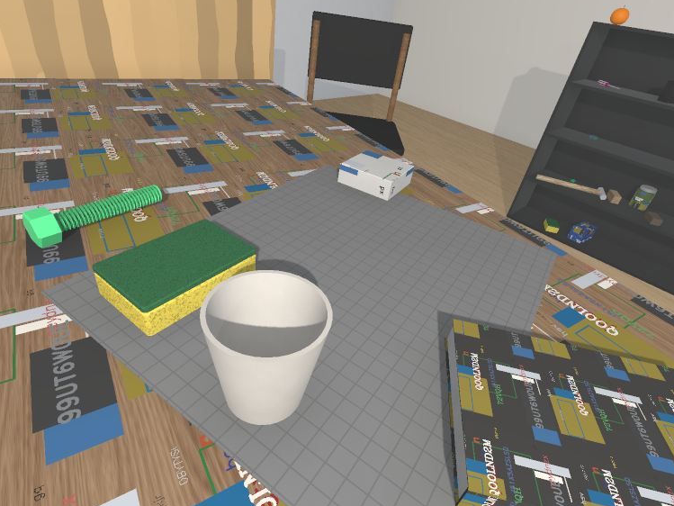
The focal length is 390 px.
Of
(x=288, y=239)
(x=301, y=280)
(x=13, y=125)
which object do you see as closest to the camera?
(x=301, y=280)

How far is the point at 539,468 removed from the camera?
0.740ft

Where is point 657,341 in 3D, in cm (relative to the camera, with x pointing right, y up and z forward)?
(30.4, -8.4, 37.3)

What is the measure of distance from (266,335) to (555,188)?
2113 millimetres

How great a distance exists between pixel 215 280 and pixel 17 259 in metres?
0.19

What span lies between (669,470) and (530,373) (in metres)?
0.09

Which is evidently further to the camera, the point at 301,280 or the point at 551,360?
the point at 551,360

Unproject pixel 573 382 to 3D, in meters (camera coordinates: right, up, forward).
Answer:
(0.172, -0.094, 0.284)

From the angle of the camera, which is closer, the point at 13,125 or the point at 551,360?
the point at 551,360

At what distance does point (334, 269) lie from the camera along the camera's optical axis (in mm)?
394

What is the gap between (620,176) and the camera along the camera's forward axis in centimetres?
199.1

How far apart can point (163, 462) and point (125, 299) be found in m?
0.12

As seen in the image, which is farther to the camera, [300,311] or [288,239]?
[288,239]

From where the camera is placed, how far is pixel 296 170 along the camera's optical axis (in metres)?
0.59

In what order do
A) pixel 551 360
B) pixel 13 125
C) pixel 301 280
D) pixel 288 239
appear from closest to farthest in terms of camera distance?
pixel 301 280
pixel 551 360
pixel 288 239
pixel 13 125

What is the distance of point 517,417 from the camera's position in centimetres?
25.2

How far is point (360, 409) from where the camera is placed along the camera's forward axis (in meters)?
0.27

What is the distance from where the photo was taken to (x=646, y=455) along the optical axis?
0.24 meters

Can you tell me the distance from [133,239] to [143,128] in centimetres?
33.8

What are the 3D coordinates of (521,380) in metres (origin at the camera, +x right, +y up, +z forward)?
(0.132, -0.091, 0.278)

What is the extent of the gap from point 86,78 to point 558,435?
3.376ft

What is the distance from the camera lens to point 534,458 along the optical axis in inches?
9.07

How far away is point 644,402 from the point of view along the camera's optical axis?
277 mm
